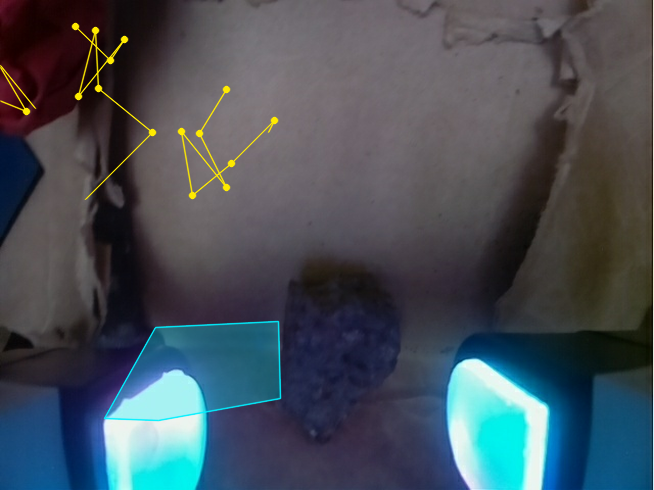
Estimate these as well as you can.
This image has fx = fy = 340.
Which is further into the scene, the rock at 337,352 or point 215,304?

Point 215,304 is farther.

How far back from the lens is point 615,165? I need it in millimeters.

It's about 79 millimetres away.

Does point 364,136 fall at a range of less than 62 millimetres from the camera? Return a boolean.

false

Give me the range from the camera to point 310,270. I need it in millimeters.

Its depth is about 98 millimetres.

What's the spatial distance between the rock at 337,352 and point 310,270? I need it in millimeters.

About 26 millimetres.

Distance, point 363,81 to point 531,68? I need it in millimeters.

Looks like 40 millimetres.

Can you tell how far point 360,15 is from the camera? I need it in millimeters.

Roughly 74 millimetres.

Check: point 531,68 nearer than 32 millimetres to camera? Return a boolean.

false

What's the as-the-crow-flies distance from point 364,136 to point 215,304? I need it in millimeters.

approx 65 millimetres

